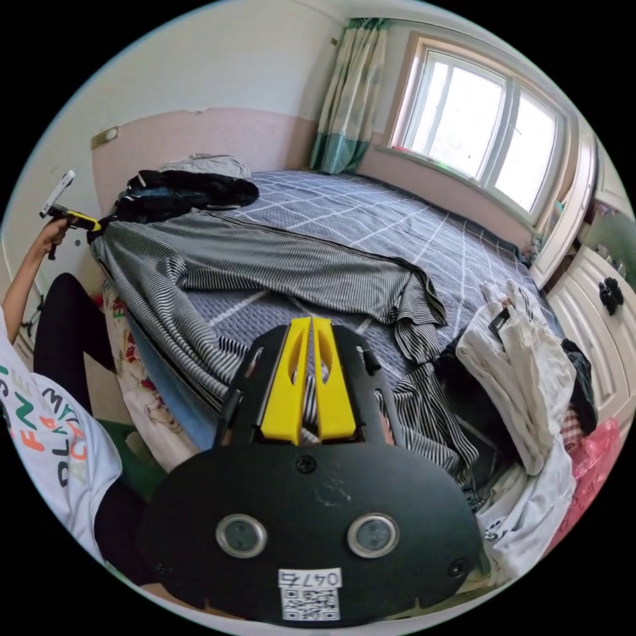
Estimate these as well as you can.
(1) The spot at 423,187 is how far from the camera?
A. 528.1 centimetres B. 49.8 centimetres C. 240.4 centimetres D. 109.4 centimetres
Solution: D
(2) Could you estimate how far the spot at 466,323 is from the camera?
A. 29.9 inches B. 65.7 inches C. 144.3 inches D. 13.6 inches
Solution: D
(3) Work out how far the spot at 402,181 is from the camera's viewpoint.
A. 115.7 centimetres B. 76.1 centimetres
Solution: A
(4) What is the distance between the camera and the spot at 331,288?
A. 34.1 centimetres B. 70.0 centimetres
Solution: A
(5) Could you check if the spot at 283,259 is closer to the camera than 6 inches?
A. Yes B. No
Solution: B
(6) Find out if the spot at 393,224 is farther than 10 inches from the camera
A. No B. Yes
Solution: B
